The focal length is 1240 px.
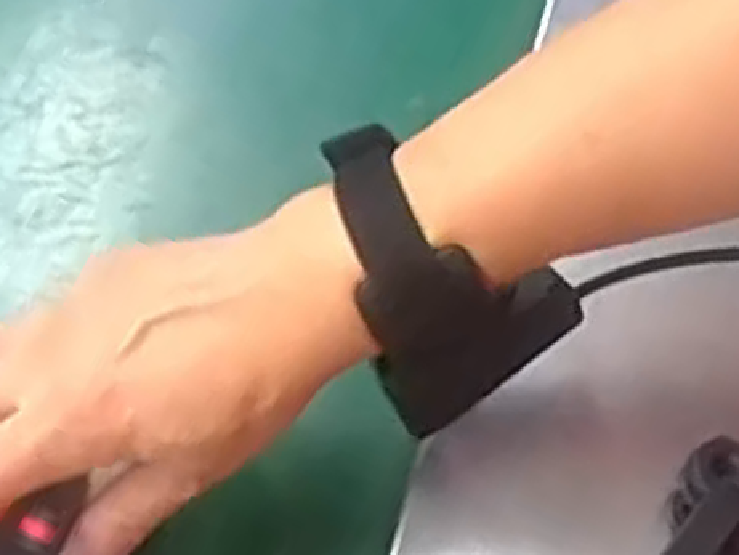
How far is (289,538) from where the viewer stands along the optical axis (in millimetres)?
460

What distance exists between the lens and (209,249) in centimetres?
38.1

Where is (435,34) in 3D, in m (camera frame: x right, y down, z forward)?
(0.030, -0.106, 0.545)

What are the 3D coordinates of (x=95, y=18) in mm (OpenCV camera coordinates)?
(-118, -112, 555)

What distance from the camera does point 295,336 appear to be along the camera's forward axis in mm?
362

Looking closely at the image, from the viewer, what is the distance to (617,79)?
13.24 inches

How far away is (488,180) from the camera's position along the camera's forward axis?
13.76 inches

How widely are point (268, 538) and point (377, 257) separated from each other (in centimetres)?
15.6

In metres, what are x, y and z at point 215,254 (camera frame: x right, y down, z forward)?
(-0.046, -0.007, 0.379)

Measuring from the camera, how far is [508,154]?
34.8cm

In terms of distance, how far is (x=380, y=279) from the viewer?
352 millimetres

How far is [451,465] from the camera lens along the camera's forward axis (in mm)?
472

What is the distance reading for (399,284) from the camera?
1.152 ft
